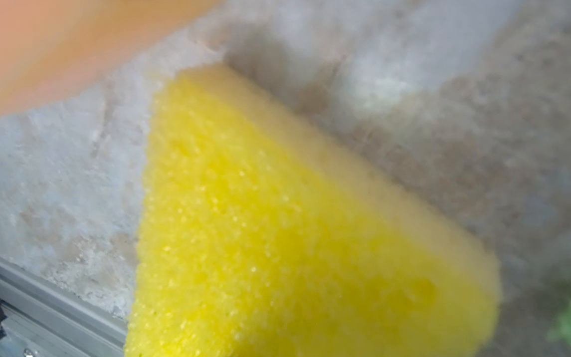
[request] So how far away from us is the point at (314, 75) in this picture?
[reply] I'd say 68 mm.
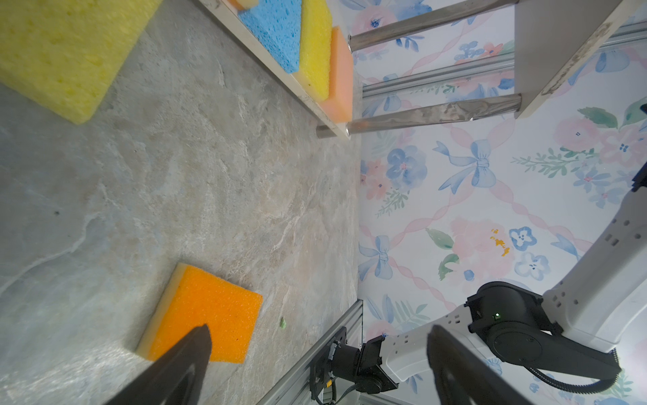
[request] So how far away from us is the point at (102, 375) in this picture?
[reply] I'd say 160 mm.
